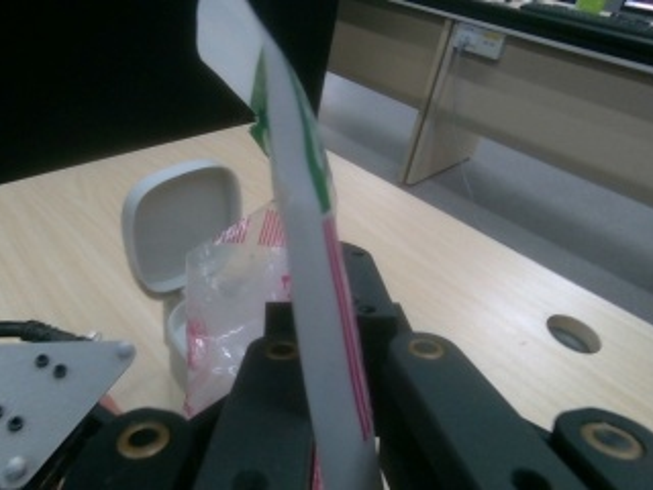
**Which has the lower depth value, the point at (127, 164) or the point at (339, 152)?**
point at (127, 164)

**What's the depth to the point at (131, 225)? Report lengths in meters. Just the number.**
0.22

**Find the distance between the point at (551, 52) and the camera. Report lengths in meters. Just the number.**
1.48

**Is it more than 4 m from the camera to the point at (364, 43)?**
Nope

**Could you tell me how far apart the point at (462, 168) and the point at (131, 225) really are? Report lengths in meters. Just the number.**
2.25

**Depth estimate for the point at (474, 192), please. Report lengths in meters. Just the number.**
2.11

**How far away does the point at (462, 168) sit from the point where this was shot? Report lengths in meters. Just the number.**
2.30

